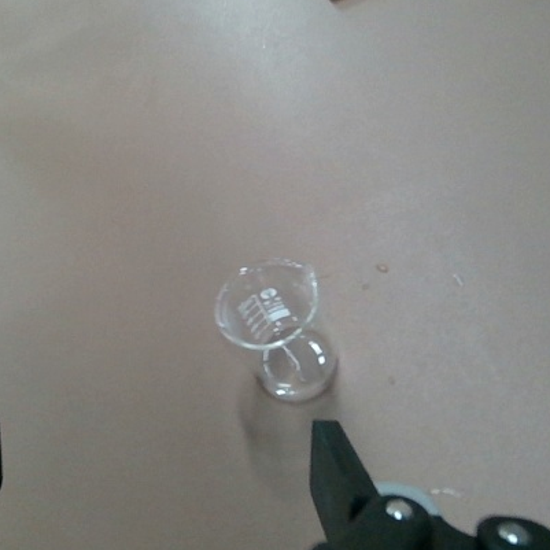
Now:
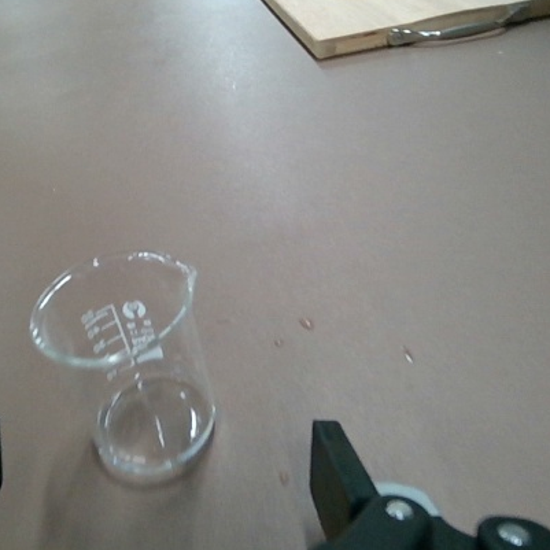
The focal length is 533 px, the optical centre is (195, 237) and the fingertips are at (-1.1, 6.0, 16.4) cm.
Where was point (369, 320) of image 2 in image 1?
[427, 256]
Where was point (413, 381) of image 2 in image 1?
[467, 300]
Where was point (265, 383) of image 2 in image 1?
[363, 318]
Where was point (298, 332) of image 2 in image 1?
[377, 276]
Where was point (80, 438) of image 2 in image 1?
[249, 377]
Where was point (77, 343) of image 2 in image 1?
[238, 323]
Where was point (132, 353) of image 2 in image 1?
[269, 317]
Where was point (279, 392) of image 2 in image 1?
[374, 323]
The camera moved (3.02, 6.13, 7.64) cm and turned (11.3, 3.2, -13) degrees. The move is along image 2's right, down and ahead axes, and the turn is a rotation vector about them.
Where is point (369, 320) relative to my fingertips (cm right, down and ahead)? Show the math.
In image 1: (427, 256)
Lens distortion: small
With the camera's turn undone = (427, 256) rotated by (-11.3, -3.2, 13) degrees = (378, 411)
Shift in y = 411 - 320 = 91 px
Pixels from centre = 411 - 237 = 174 px
Depth = (focal length * move down - pixels from centre * move ahead) / shift = (533 * 6.13 - 174 * 7.64) / 91 = (3267.29 - 1329.36) / 91 = 1937.93 / 91 = 21.3 cm
Right of the camera = (x - centre x) * depth / focal length = (369 - 195) * 21.3 / 533 = 7.0 cm
Down from the camera = (y - centre y) * depth / focal length = (320 - 237) * 21.3 / 533 = 3.3 cm
Offset = (right, down, depth) - fingertips = (7.0, 3.3, 21.3) - (-1.1, 6.0, 16.4) = (8.1, -2.7, 4.9) cm
Would closing now pinch that exact spot? no
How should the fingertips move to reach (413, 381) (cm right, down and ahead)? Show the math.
In image 1: (467, 300)
Lens distortion: small
With the camera's turn undone = (467, 300) rotated by (-11.3, -3.2, 13) degrees = (411, 466)
Shift in y = 466 - 381 = 85 px
Pixels from centre = 466 - 237 = 229 px
Depth = (focal length * move down - pixels from centre * move ahead) / shift = (533 * 6.13 - 229 * 7.64) / 85 = (3267.29 - 1749.56) / 85 = 1517.73 / 85 = 17.9 cm
Right of the camera = (x - centre x) * depth / focal length = (413 - 195) * 17.9 / 533 = 7.3 cm
Down from the camera = (y - centre y) * depth / focal length = (381 - 237) * 17.9 / 533 = 4.8 cm
Offset = (right, down, depth) - fingertips = (7.3, 4.8, 17.9) - (-1.1, 6.0, 16.4) = (8.4, -1.2, 1.5) cm
Would closing now pinch that exact spot? no
